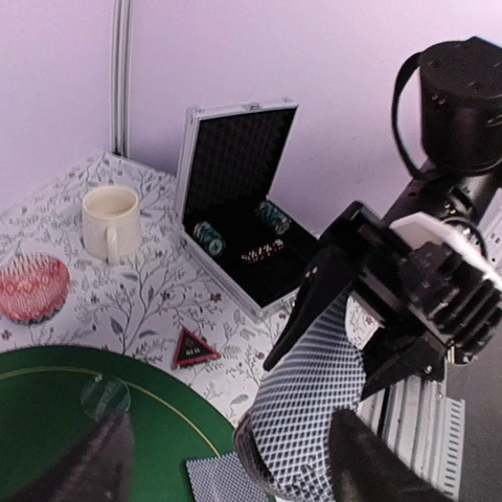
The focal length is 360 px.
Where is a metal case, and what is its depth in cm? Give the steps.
Position in the image: (234, 143)
Edge pixels: (228, 107), (259, 319)
Size in the image = √((259 − 228)² + (319 − 107)²) = 214 px
Actual size ≈ 30.5 cm
Depth = focal length × actual size / size in the image = 360 × 30.5 / 214 = 51.3 cm
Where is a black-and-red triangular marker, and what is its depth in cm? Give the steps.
Position in the image: (192, 350)
Edge pixels: (176, 346), (214, 359)
Size in the image = √((214 − 176)² + (359 − 346)²) = 40 px
Actual size ≈ 5.2 cm
Depth = focal length × actual size / size in the image = 360 × 5.2 / 40 = 46.8 cm
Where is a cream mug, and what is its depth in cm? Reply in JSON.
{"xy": [116, 198], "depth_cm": 56.7}
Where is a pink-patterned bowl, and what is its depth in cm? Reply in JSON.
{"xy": [29, 287], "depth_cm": 46.9}
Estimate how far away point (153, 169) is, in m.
0.79
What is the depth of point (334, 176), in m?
0.69
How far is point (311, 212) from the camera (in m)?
0.76
